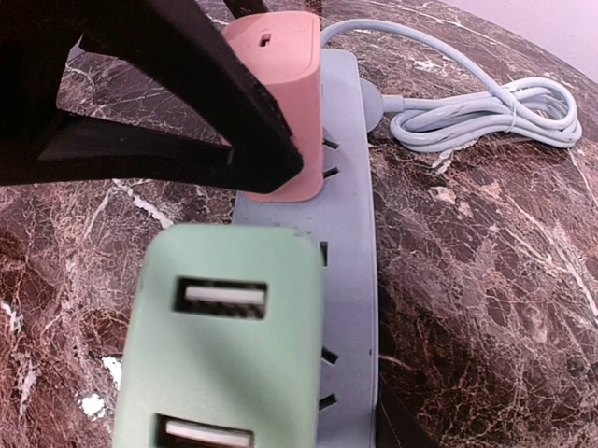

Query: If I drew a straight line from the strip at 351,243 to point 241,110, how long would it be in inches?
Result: 2.0 in.
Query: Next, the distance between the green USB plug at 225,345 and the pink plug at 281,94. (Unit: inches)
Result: 1.9 in.
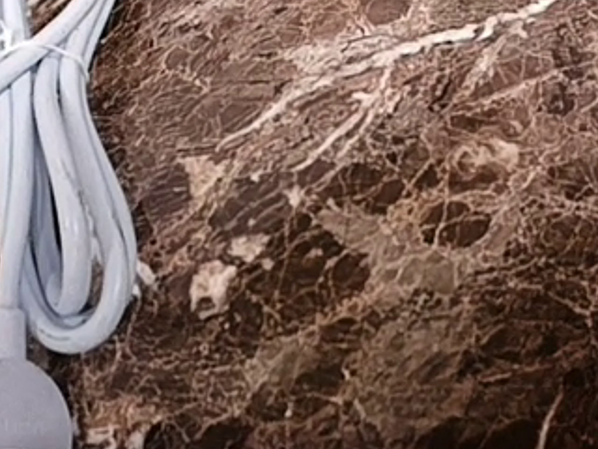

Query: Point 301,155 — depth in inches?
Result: 7.5 in.
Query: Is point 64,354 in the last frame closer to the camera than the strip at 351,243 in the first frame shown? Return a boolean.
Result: False
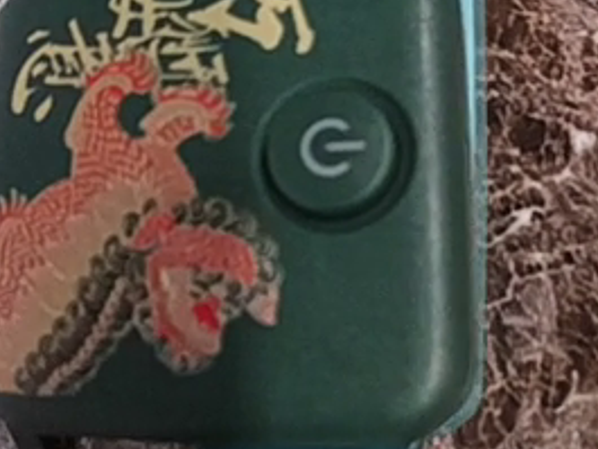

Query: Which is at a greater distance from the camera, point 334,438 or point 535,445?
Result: Point 535,445.
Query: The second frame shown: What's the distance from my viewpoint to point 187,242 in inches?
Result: 7.2 in.
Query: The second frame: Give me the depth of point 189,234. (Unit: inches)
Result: 7.2 in.
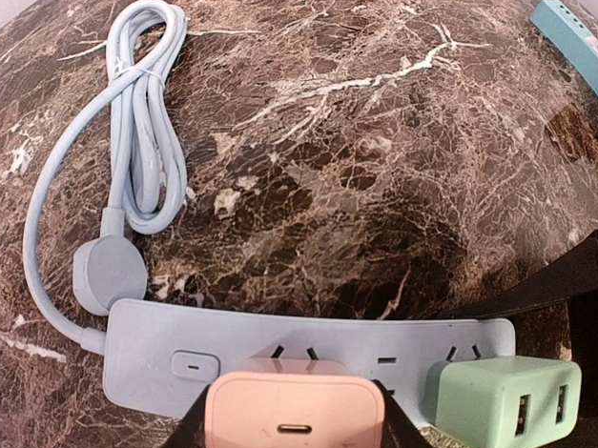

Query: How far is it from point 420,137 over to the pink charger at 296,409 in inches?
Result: 6.6 in.
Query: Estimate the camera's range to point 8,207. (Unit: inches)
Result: 6.1 in.
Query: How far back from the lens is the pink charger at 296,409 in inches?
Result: 2.6 in.
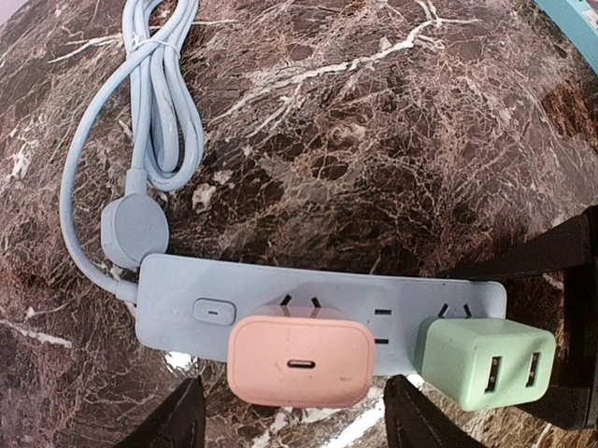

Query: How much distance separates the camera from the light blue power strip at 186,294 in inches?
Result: 5.1 in.
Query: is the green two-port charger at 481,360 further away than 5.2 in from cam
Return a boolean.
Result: False
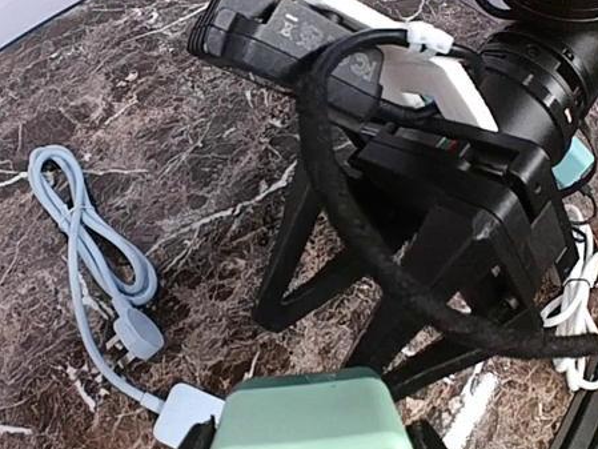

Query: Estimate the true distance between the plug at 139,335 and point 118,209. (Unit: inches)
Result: 5.0 in.
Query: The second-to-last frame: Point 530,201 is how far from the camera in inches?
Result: 6.5 in.
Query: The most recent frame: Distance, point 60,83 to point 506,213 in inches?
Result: 18.4 in.
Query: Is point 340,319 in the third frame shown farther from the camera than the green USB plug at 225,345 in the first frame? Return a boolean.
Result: True
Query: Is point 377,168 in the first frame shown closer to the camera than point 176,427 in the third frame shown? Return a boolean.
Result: False
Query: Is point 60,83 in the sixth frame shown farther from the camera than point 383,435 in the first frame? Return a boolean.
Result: True
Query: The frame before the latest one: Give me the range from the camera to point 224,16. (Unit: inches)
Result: 7.7 in.
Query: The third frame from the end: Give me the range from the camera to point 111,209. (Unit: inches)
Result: 5.4 in.
